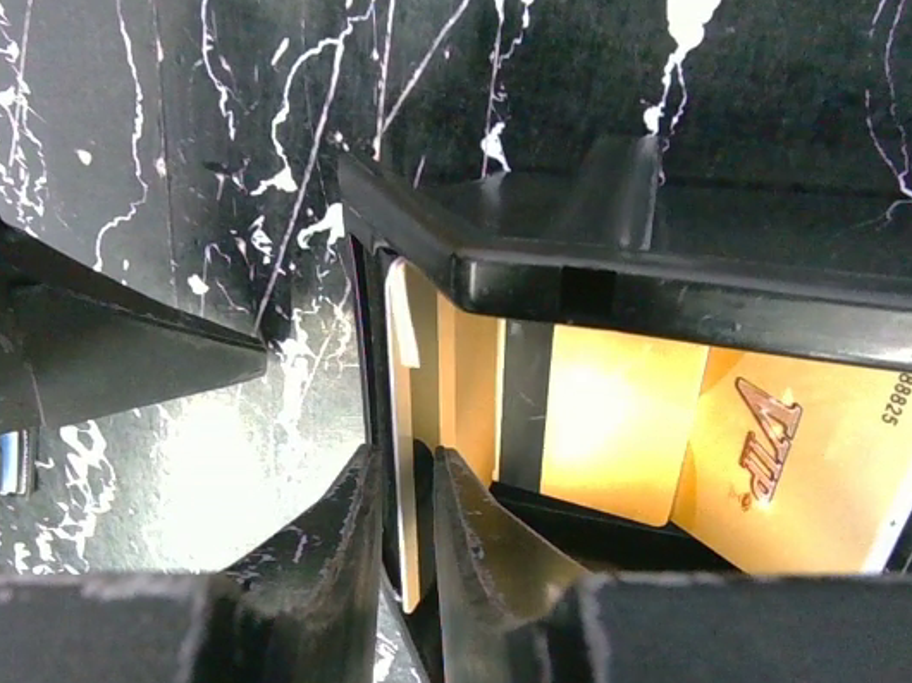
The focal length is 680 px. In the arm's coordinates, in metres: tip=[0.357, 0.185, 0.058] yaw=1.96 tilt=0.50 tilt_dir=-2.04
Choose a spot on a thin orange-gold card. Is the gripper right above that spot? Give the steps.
Thin orange-gold card: pixel (807, 510)
Going straight down, the gripper lands at: (410, 463)
Error right in the image ≈ 0.081 m
Error up in the image ≈ 0.002 m
Image right, in the arm's axes = (cos(yaw), sin(yaw)) = (cos(1.96), sin(1.96)) = (-0.379, 0.925)
Image up, in the arm's axes = (-sin(yaw), cos(yaw)) = (-0.925, -0.379)
Move = error right × image right + error up × image up = 0.081 × (-0.379, 0.925) + 0.002 × (-0.925, -0.379) = (-0.033, 0.074) m
New position = tip + move = (0.357, 0.185) + (-0.033, 0.074) = (0.324, 0.259) m
Distance to move = √((-0.033)² + 0.074²) = 0.081 m
Lined up (within 0.02 m)? 0.081 ≥ 0.02, so no
